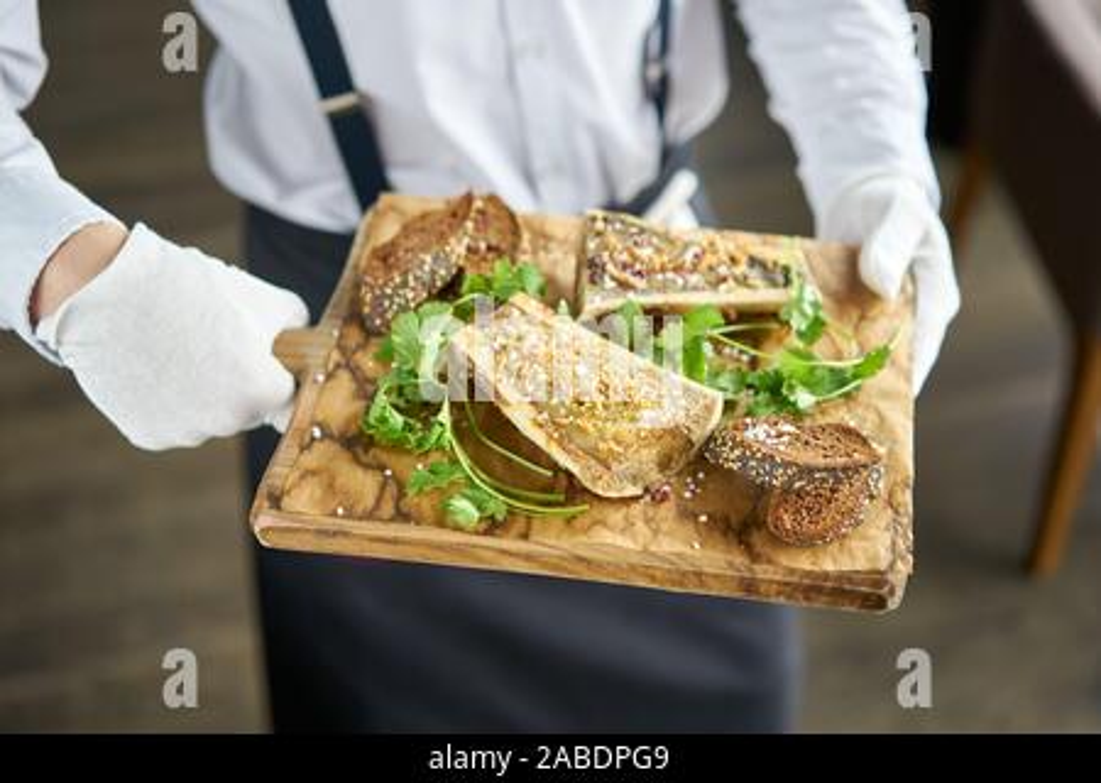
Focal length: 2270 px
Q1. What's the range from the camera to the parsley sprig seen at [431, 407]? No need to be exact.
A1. 4 ft.

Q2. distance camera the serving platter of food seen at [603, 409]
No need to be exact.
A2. 4 ft.

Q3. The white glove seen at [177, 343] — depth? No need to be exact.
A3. 4 ft.

